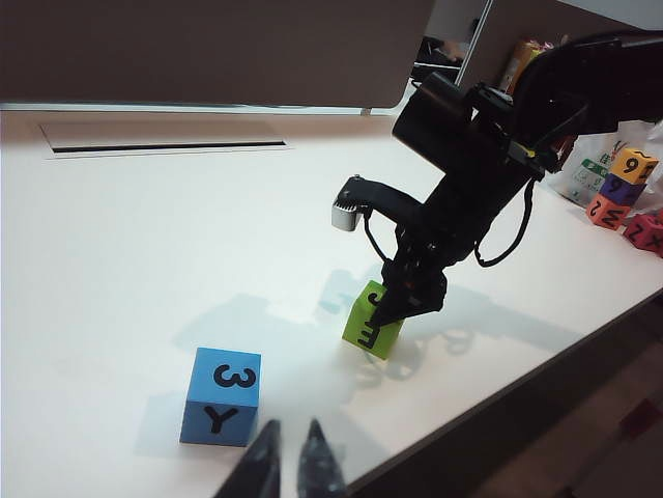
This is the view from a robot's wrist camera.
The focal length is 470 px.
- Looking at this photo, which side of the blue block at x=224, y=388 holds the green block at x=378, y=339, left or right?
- Right
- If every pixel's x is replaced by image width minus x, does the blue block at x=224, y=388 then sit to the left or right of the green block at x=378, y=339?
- Right
